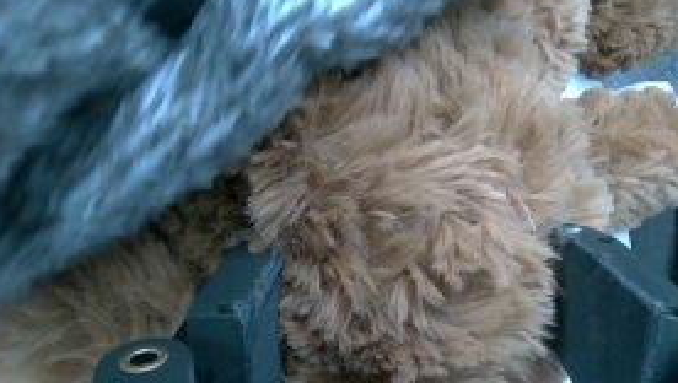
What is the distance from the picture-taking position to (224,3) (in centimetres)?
8.1

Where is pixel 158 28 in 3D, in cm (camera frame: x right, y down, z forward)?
(-2.6, -2.4, 8.2)

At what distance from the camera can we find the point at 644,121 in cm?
14.3

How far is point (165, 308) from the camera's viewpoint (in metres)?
0.092

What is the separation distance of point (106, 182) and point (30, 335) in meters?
0.031

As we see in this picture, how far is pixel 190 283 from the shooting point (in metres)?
0.093

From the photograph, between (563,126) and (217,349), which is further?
(563,126)

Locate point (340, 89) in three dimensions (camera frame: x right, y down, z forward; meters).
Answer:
(0.000, -0.015, 0.083)

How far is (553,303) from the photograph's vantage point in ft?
0.305

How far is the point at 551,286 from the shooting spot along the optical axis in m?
0.087

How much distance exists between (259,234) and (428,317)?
30mm

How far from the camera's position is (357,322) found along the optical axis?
3.20 inches

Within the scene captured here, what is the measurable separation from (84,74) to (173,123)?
13 mm

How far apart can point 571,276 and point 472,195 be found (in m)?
0.024

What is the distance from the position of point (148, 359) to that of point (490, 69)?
69 millimetres

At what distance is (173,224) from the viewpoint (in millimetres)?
91

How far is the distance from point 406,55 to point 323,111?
0.016 m

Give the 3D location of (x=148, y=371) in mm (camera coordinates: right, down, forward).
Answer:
(-22, 21, 62)

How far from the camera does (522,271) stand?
8.4 centimetres
